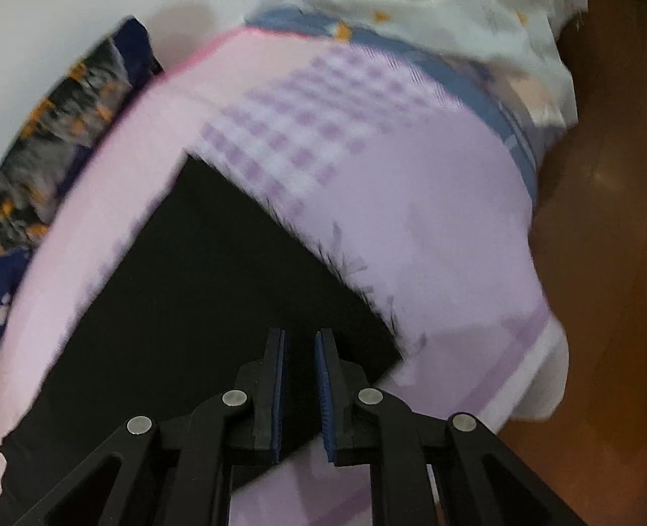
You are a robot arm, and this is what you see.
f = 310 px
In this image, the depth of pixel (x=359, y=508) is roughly 10.5 cm.
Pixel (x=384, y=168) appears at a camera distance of 16.1 cm.
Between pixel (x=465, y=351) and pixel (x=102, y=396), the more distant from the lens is pixel (x=102, y=396).
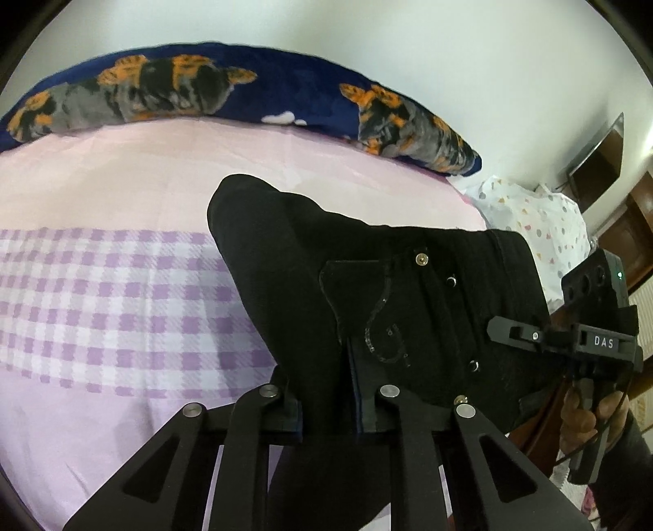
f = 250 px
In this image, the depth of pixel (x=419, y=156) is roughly 47.7 cm.
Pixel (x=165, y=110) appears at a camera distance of 24.2 cm.
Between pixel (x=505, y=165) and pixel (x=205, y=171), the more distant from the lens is pixel (x=505, y=165).
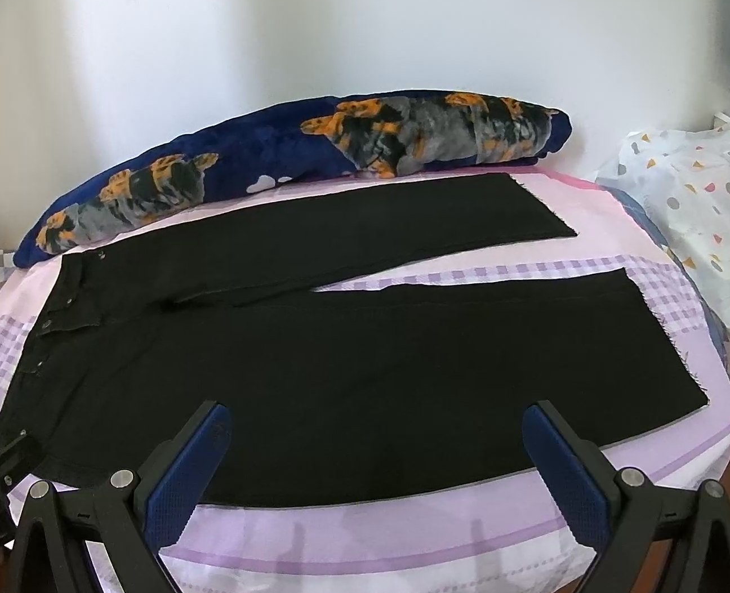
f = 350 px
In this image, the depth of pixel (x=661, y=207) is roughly 51.7 cm.
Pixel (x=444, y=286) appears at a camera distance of 34.2 cm.
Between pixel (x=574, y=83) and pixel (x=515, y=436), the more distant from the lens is pixel (x=574, y=83).
